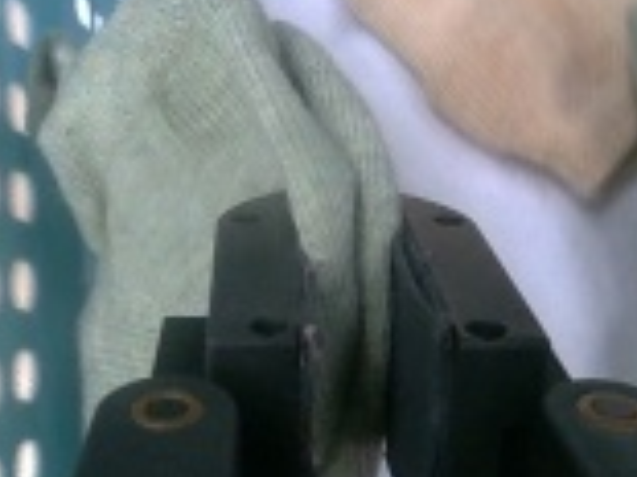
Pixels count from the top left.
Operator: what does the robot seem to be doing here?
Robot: picking up or sorting laundry
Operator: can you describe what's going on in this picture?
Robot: a black two-fingered gripper is closed around a piece of soft green ribbed fabric that looks like a sock. behind it there's a pale lavender-white surface, with a tan piece of fabric at the top right. a teal thing with a row of holes runs down the left side.
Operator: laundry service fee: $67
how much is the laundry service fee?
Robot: $67
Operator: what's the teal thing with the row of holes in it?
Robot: it looks like the side of a plastic basket.
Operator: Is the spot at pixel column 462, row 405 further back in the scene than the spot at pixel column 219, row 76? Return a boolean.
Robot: false
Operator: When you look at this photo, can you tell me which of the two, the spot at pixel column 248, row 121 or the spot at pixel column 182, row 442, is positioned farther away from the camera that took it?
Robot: spot at pixel column 248, row 121
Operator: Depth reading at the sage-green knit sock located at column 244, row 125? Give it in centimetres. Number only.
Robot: 11.4
